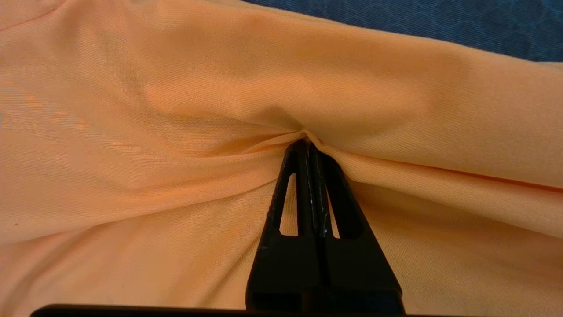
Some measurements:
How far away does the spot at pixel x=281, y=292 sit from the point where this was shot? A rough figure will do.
7 cm

